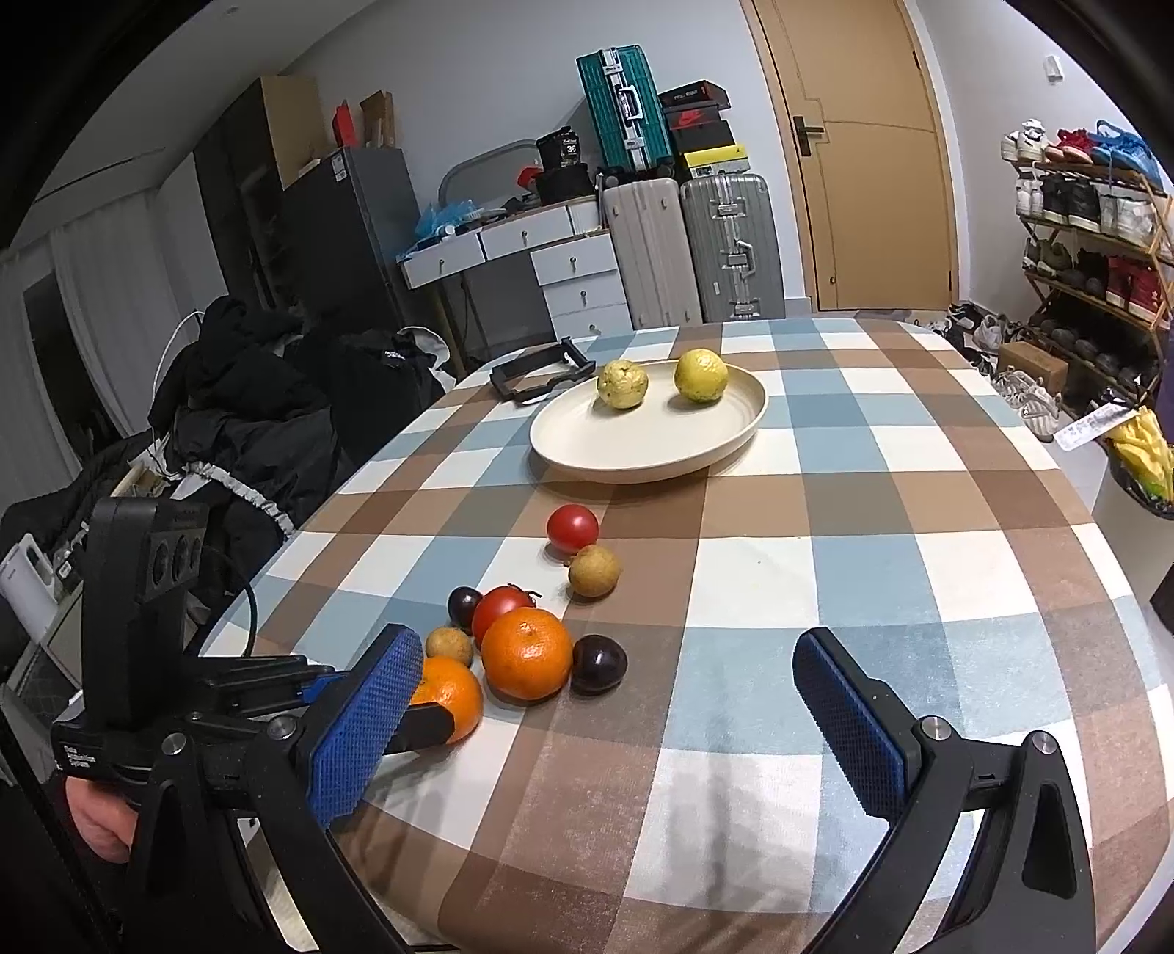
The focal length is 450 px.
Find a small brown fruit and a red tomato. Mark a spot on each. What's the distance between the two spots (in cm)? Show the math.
Small brown fruit: at (593, 574), depth ~ 23.2 cm
Red tomato: at (572, 528), depth ~ 26.4 cm
Offset in the image plane ~ 2.6 cm
Depth offset = 26.4 - 23.2 = 3.2 cm
Straight-line distance = sqrt(offset in the image plane**2 + depth offset**2) = sqrt(2.6**2 + 3.2**2) = 4.1 cm
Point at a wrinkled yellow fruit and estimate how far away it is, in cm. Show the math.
Pixel: (621, 382)
Edge pixels: (598, 376), (646, 392)
Size in pixels = sqrt((646 - 598)**2 + (392 - 376)**2) = 51 px
True size ~ 4.6 cm
Distance from the camera = focal length * true size / size in pixels = 450 * 4.6 / 51 = 40.6 cm
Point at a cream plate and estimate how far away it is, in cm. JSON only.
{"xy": [670, 435], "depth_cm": 36.5}
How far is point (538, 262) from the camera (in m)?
1.724
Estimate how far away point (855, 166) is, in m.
1.531
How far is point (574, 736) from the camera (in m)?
0.179
